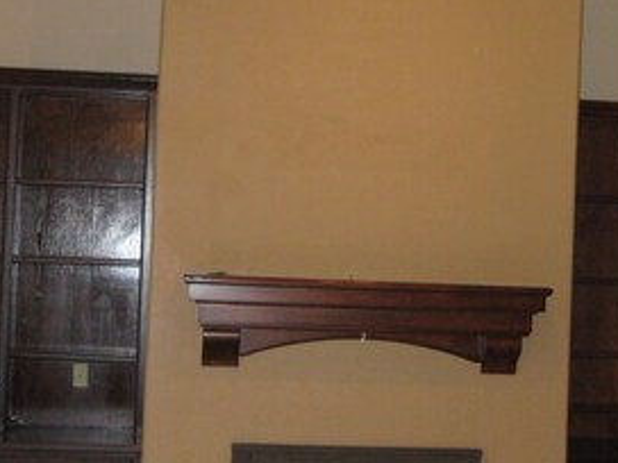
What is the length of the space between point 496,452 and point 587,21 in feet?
8.01

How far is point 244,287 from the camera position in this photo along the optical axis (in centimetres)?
574

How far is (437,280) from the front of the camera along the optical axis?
5.98 metres

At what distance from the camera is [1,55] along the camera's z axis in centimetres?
691

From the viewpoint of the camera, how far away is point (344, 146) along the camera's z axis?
19.6 feet

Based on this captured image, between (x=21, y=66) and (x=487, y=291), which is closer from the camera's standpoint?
(x=487, y=291)

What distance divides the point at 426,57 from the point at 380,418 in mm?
1592

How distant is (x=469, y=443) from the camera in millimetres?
6011

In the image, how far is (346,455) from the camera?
19.6 feet

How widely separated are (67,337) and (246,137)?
160 centimetres

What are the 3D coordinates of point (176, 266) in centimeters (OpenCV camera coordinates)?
(-56, 15, 595)

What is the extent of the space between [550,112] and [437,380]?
50.7 inches

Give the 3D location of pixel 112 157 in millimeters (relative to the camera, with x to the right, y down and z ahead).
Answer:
(-940, -358, 6764)

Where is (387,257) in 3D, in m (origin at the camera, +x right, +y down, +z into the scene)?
(0.34, 0.11, 5.99)

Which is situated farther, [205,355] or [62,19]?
[62,19]

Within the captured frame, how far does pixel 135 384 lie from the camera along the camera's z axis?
271 inches

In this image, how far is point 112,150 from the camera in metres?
6.77

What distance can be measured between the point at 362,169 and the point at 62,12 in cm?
191

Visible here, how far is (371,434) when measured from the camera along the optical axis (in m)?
6.00

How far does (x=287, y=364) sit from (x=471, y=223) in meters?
1.01
